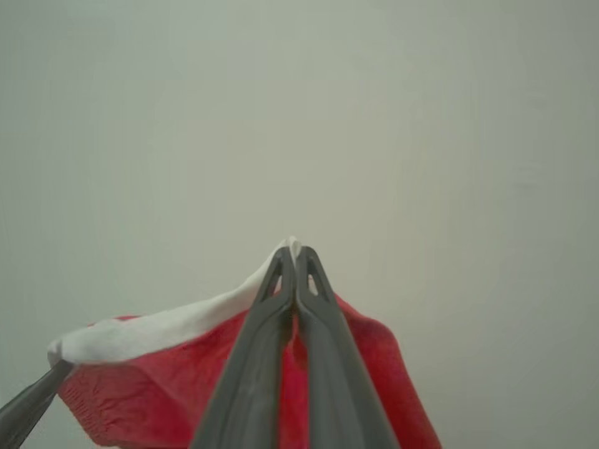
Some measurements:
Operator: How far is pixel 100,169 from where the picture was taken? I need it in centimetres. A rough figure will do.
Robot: 46 cm
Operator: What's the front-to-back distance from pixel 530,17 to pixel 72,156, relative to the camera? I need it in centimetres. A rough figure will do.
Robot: 13 cm
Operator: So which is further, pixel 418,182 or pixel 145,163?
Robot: pixel 145,163
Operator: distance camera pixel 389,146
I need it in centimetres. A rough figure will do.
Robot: 38 cm
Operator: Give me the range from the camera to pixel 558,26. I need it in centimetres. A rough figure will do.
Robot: 33 cm
